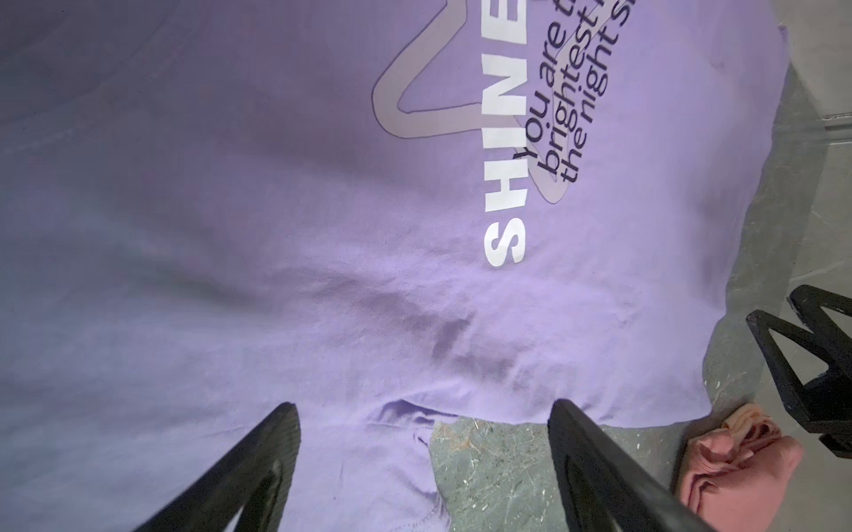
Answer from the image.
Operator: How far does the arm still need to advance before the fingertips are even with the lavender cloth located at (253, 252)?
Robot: 0.052m
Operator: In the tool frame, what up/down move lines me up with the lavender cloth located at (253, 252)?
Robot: up by 0.033m
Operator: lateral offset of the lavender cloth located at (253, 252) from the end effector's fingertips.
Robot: left by 0.071m
